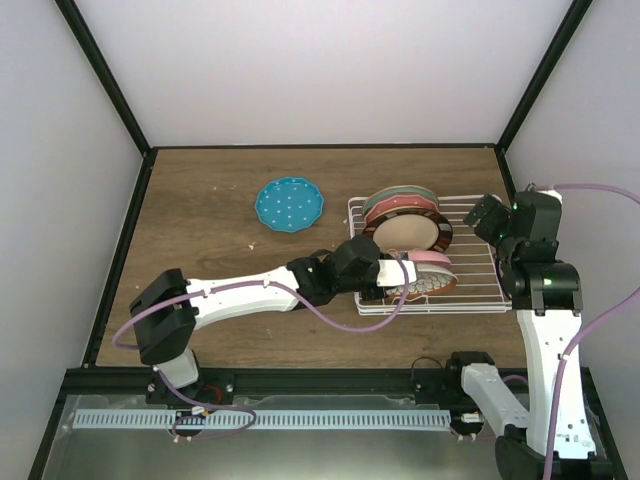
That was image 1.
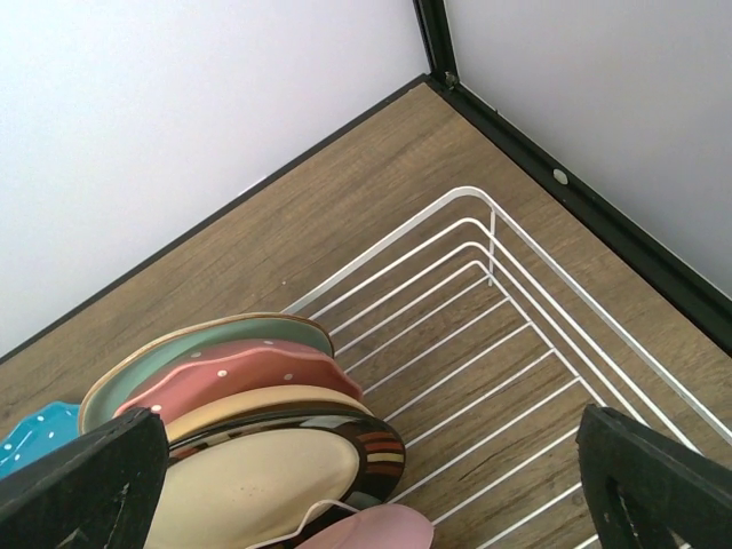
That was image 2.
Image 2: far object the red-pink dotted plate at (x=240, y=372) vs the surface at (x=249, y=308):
the surface at (x=249, y=308)
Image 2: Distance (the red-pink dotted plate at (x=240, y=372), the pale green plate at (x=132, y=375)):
0.072m
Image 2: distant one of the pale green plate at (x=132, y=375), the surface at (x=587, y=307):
the surface at (x=587, y=307)
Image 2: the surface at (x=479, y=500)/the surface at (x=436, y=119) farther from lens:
the surface at (x=436, y=119)
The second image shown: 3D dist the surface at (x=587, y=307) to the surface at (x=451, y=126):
0.286m
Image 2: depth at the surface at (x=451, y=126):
0.563m
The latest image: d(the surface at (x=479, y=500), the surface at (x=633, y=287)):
0.227m
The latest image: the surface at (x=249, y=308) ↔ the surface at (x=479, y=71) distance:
0.429m
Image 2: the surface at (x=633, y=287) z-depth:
0.394m
